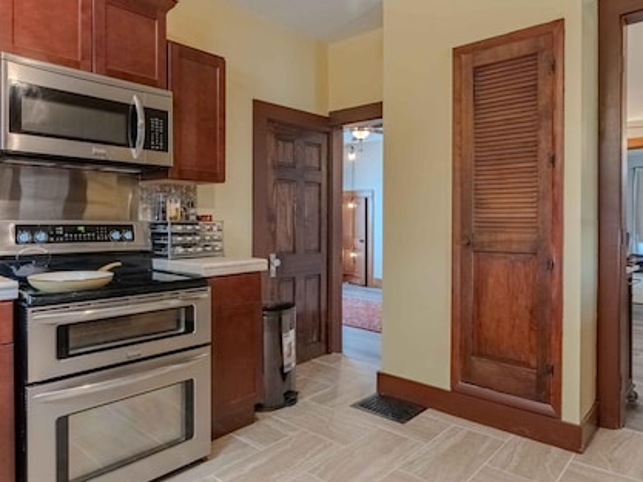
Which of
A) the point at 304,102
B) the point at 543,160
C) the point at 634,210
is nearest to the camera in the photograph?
the point at 543,160

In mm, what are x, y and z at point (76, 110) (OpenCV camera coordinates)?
(-1167, -628, 2204)

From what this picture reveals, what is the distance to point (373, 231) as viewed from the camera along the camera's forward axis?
29.6ft

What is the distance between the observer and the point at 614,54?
262 centimetres

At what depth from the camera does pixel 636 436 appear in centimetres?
263

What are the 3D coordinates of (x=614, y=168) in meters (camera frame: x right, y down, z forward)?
(1.74, -0.43, 2.66)

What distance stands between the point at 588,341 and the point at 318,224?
7.90ft

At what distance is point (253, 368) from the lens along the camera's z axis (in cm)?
281

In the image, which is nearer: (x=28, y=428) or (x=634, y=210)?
(x=28, y=428)

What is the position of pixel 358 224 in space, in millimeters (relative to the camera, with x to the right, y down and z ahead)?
(760, -349, 9211)

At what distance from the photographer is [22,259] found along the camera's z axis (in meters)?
2.31

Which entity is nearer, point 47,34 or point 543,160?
point 47,34

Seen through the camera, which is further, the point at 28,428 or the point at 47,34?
the point at 47,34

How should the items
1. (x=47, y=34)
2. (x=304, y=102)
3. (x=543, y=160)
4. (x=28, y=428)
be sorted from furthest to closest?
(x=304, y=102) > (x=543, y=160) > (x=47, y=34) > (x=28, y=428)

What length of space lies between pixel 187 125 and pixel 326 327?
234 cm

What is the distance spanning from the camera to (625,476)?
223 centimetres

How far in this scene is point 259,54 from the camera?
365 centimetres

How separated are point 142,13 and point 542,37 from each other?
2.21 meters

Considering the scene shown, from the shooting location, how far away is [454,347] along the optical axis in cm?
297

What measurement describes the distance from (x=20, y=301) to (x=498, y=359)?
2511 mm

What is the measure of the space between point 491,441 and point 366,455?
29.3 inches

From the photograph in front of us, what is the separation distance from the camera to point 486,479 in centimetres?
223

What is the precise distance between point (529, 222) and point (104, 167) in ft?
7.89
